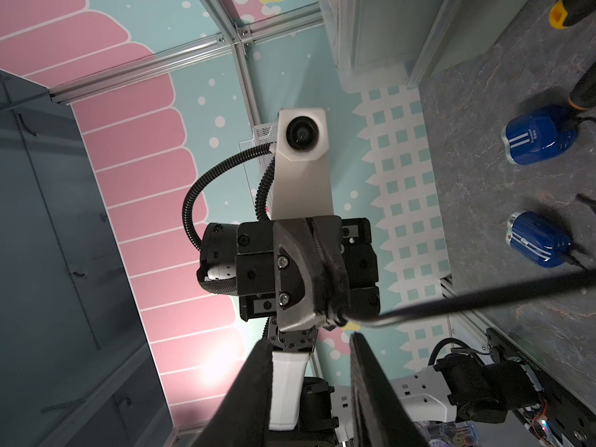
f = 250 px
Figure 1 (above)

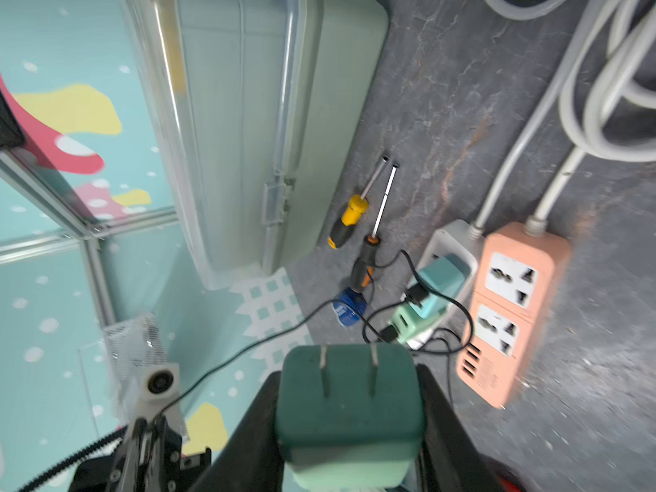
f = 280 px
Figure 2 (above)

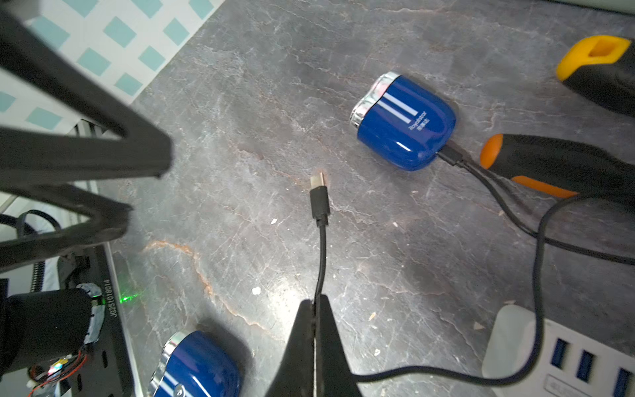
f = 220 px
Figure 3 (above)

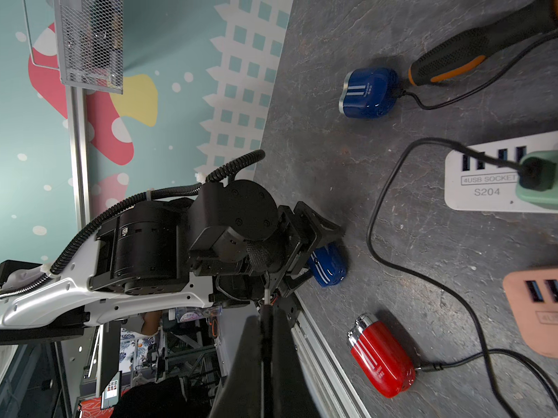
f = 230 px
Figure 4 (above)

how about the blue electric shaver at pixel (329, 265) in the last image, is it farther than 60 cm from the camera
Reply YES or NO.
NO
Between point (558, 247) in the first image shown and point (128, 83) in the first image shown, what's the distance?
Around 98.0 cm
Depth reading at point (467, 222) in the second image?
Around 26.1 cm
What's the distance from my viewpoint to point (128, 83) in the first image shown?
Around 71.5 cm
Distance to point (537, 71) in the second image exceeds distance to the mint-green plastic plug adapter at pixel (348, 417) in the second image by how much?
Around 10.8 cm
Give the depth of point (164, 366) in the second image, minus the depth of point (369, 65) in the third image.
8.9 cm
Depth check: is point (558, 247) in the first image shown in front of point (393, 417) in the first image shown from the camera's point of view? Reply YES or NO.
NO
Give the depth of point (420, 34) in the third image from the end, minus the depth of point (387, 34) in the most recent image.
-4.9 cm
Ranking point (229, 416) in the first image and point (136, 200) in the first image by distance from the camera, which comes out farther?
Point (136, 200) in the first image
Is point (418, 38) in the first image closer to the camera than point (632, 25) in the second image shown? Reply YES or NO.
NO
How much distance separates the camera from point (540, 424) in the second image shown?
Around 25.1 cm
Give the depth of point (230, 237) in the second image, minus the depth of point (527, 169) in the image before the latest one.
27.6 cm
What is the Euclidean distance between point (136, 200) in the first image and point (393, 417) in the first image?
Around 88.5 cm
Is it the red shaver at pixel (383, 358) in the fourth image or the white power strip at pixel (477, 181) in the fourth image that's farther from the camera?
The red shaver
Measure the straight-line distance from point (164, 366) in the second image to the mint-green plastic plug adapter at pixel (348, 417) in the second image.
Around 30.1 cm
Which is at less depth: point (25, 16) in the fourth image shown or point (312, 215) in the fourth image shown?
Point (312, 215) in the fourth image shown
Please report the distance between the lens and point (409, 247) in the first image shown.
Around 71.4 cm
